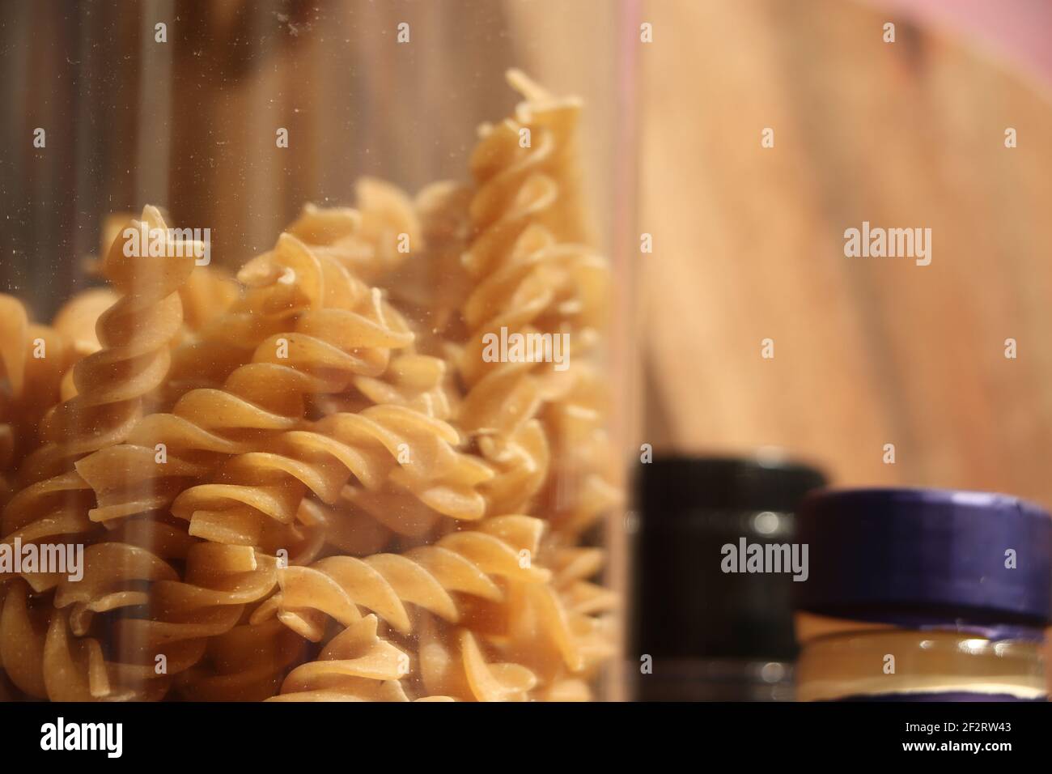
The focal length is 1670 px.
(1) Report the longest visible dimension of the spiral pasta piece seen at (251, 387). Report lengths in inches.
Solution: Approximately 1.6in
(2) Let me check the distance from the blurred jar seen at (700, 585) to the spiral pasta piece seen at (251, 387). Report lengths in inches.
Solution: Approximately 4.4in
